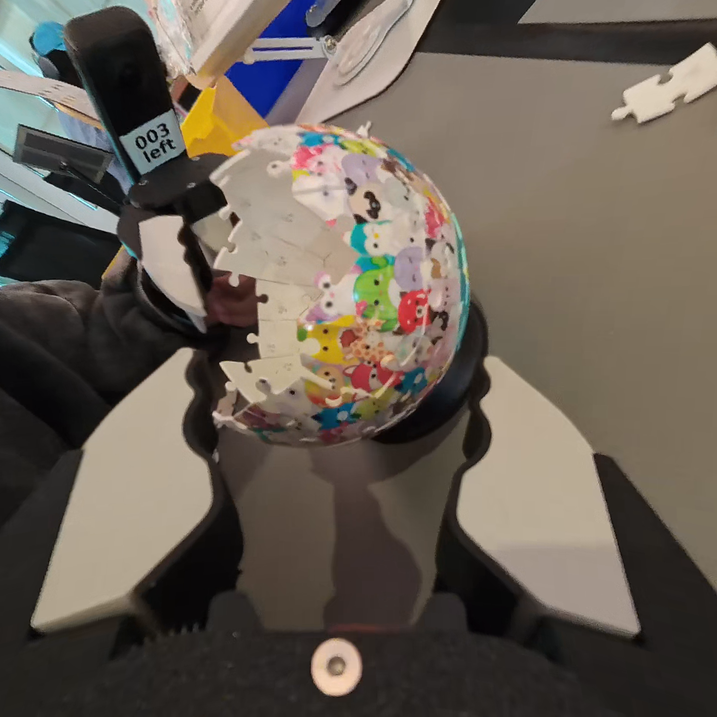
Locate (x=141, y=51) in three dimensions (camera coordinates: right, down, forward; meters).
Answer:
(-0.123, -0.170, 0.235)

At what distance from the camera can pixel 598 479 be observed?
0.266 feet

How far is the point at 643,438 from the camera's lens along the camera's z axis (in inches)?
5.39

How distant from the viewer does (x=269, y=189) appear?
127 millimetres

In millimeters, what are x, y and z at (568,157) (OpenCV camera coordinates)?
(103, -99, 216)

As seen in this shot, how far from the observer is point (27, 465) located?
294 millimetres

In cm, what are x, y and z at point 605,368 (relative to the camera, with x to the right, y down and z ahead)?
(9.1, 0.5, 15.6)

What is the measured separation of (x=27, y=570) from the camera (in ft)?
0.191

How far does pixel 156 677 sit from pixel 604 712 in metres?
0.051

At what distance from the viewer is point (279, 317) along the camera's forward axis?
0.410ft

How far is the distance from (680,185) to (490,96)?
16.3 centimetres

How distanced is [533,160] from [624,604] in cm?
22.9

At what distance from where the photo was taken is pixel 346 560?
0.637 feet

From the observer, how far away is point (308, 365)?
12.7 cm

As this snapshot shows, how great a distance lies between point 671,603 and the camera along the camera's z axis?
0.060 m

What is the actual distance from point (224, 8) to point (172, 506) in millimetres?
497
